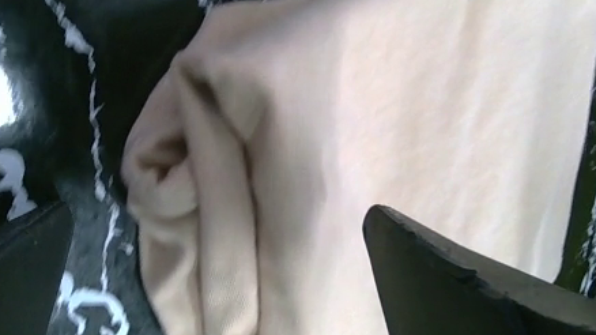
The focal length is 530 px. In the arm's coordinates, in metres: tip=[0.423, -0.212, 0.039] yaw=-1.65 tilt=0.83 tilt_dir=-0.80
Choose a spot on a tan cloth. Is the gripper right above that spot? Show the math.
Tan cloth: pixel (423, 87)
Going straight down, the gripper lands at: (214, 222)
Offset right in the image ≈ 0.092 m
Offset up in the image ≈ 0.030 m
Image right, in the arm's axes = (cos(yaw), sin(yaw)) = (cos(-1.65), sin(-1.65)) = (-0.079, -0.997)
Image up, in the arm's axes = (-sin(yaw), cos(yaw)) = (0.997, -0.079)
Move = offset right × image right + offset up × image up = 0.092 × (-0.079, -0.997) + 0.030 × (0.997, -0.079) = (0.023, -0.094) m
Goal = tip + move = (0.423, -0.212) + (0.023, -0.094) = (0.446, -0.306) m
Length of the move = √(0.023² + (-0.094)²) = 0.097 m
Lined up (within 0.02 m)? 0.097 ≥ 0.02, so no
